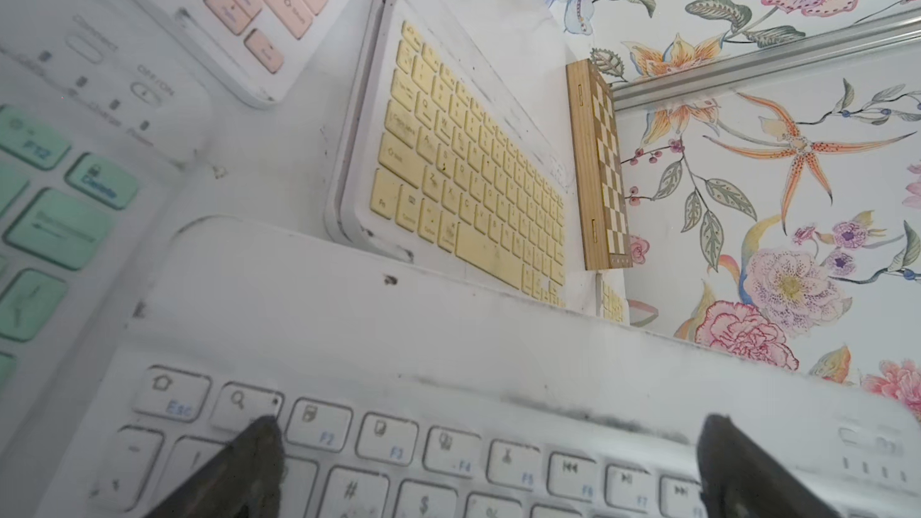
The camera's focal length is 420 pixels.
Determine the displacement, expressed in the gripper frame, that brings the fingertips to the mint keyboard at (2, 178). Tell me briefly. Shift 11.4 centimetres left, 4.9 centimetres up and 2.7 centimetres forward.
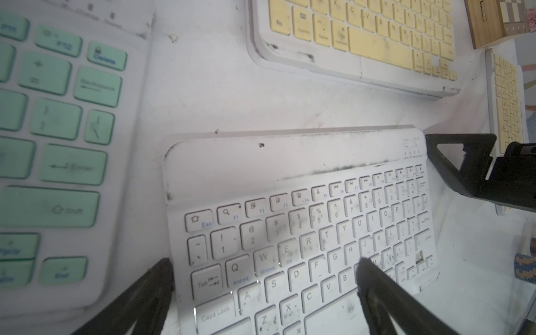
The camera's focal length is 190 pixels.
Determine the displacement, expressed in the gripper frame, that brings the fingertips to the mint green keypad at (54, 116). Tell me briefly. Shift 8.9 centimetres left, 6.9 centimetres up and 1.6 centimetres forward.
